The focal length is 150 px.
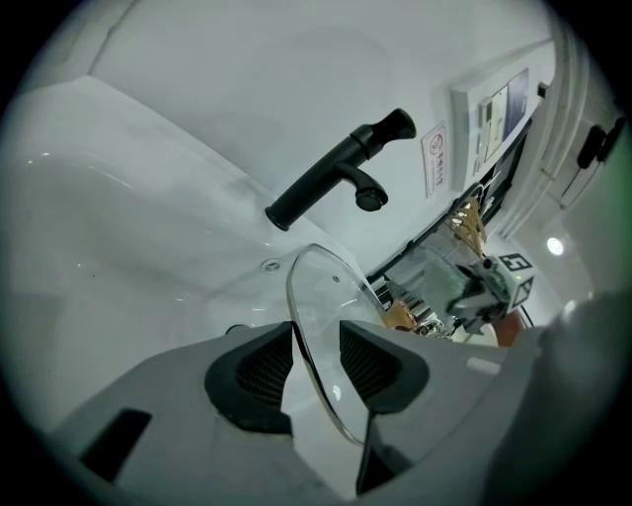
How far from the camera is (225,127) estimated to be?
0.16 m

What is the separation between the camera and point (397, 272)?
0.95 m

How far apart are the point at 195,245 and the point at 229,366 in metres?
0.12

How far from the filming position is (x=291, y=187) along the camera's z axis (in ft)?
0.62

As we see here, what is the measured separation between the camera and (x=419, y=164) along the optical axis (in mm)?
352

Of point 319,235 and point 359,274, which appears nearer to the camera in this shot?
point 319,235

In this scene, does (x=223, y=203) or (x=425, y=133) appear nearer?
(x=223, y=203)

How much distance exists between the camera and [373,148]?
159 mm

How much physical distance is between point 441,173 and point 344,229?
0.43 m

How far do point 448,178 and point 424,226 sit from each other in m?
0.23

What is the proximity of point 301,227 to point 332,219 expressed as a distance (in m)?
0.13

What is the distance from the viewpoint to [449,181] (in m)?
0.46

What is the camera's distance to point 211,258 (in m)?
0.14

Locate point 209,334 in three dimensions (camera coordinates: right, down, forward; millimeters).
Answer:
(-132, 104, 147)

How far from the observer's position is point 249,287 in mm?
194

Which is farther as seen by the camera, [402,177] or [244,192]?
[402,177]

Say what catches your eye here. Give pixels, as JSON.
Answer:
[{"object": "lid", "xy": [322, 377]}]

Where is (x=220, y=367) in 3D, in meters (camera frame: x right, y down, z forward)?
(-0.041, 0.050, 0.048)
